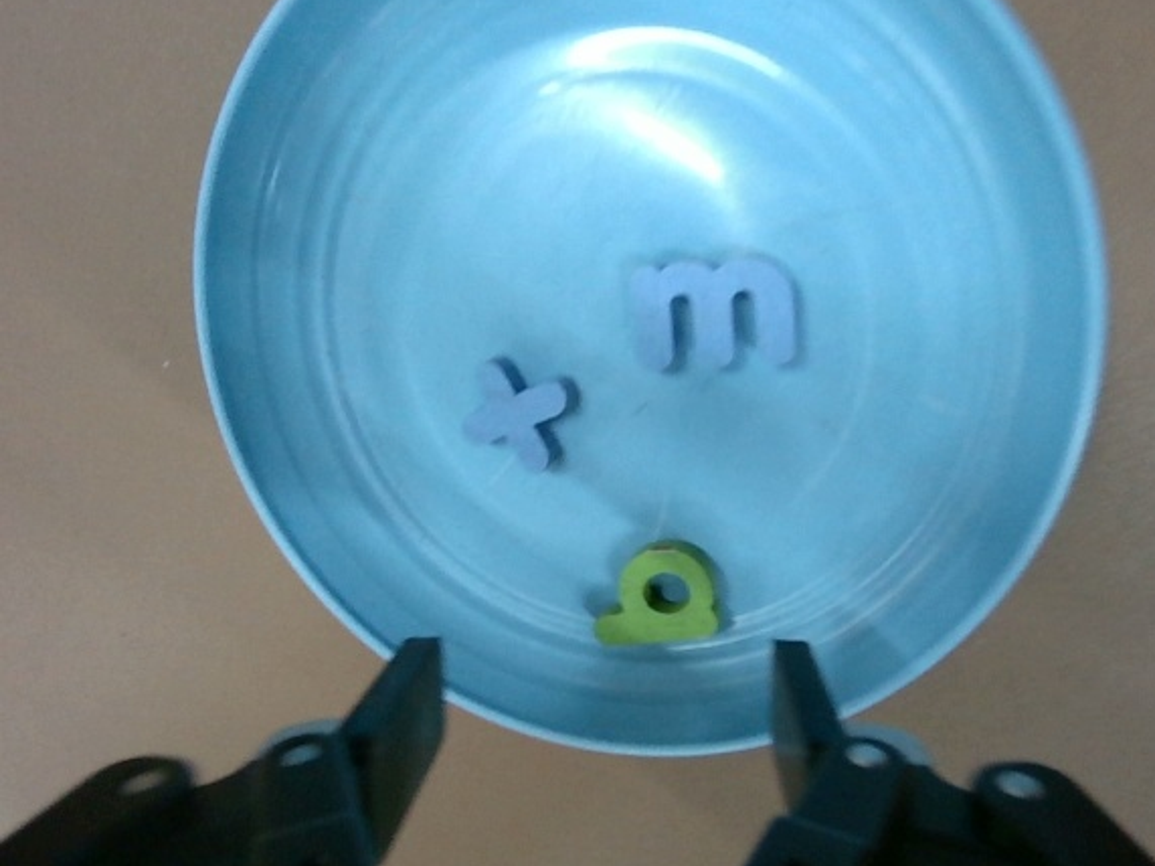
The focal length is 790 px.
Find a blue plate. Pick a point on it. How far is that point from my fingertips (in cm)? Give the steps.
Where the fingertips would meet: pixel (604, 701), depth ≈ 16.4 cm
Blue plate: pixel (496, 114), depth ≈ 17.9 cm
Ahead = object depth − fingertip depth = 17.9 − 16.4 = 1.5 cm
Right of the fingertips ≈ -2.6 cm
Down from the fingertips ≈ -12.9 cm
Total distance = √(ahead² + right² + down²) = √(1.5² + (-2.6)² + (-12.9)²) = 13.2 cm
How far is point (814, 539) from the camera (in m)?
0.184
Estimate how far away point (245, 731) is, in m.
0.250
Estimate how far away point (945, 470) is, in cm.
17.0
